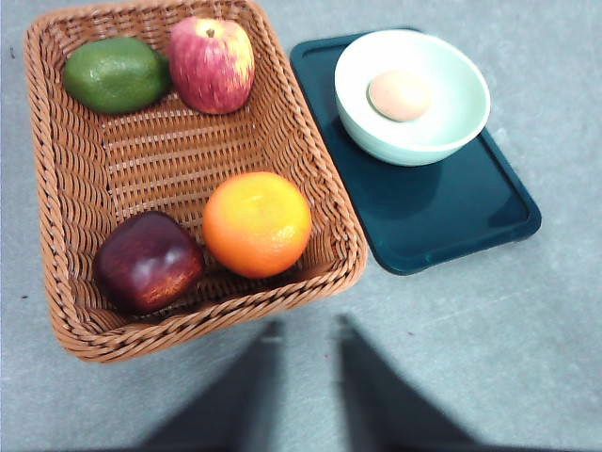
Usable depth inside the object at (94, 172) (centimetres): 5.5 cm
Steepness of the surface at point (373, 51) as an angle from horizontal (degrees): 62°
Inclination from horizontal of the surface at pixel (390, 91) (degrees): 31°
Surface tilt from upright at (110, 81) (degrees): 33°
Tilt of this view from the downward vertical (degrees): 28°
